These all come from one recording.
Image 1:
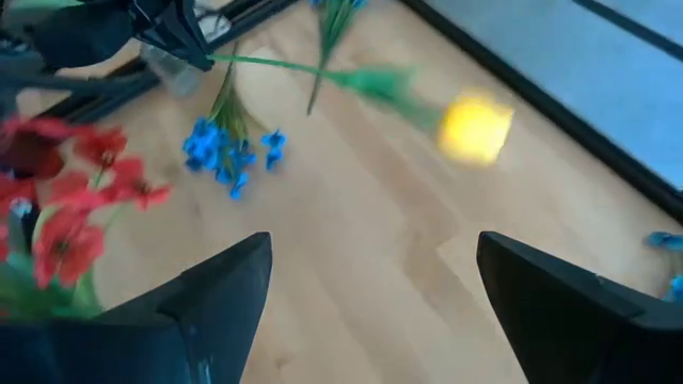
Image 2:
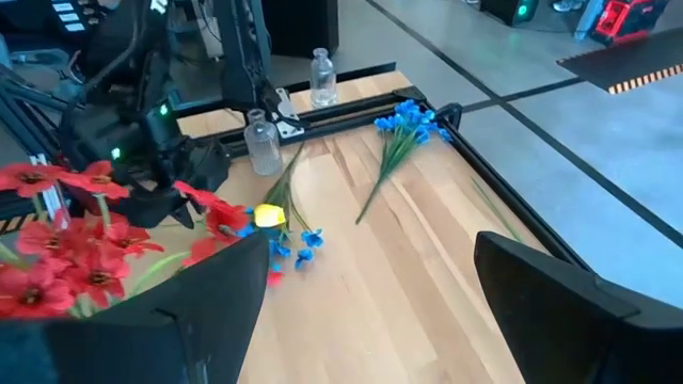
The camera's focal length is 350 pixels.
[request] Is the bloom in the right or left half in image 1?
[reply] Left
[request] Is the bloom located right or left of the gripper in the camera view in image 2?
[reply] Left
